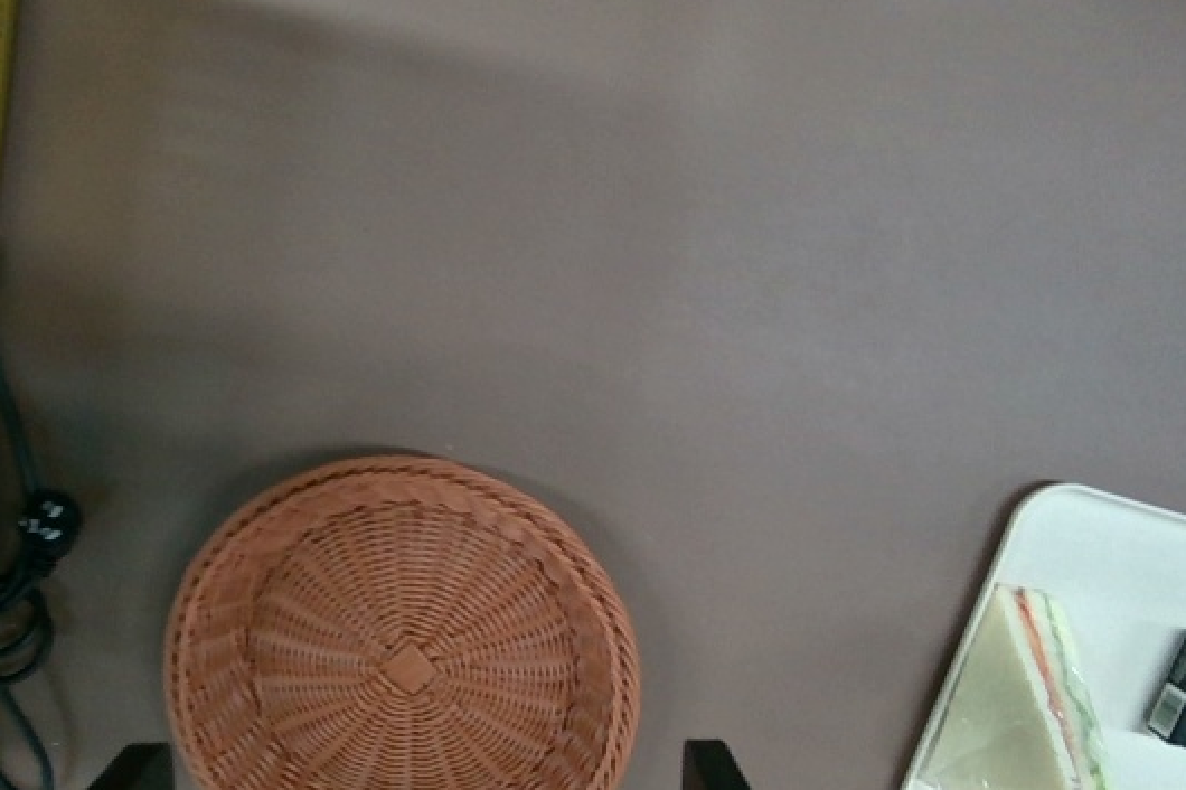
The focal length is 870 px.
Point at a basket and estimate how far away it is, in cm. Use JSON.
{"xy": [403, 663], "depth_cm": 57.1}
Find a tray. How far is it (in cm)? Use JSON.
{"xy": [1140, 574], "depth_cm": 55.9}
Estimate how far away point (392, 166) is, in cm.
52.3
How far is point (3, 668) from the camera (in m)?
0.59
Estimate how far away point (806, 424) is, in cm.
54.7
